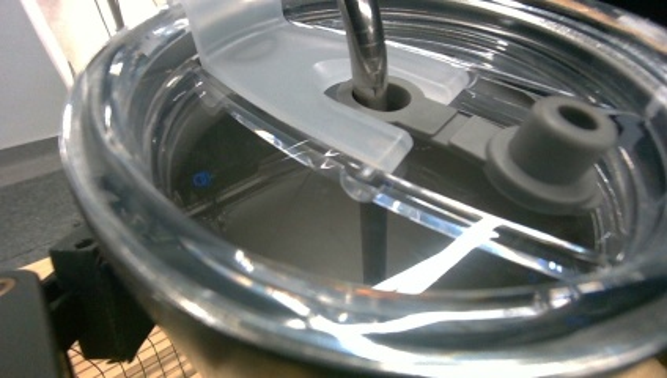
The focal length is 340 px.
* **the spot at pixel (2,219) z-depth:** 1.152 m
